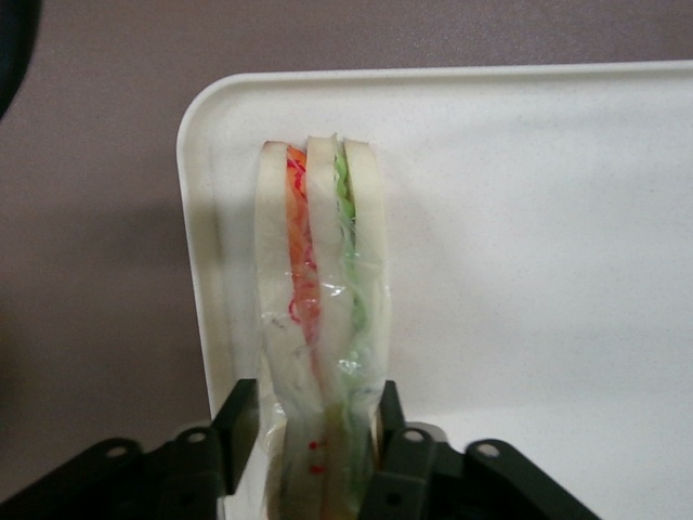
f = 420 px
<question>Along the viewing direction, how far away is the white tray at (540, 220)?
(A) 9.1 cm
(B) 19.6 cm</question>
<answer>B</answer>
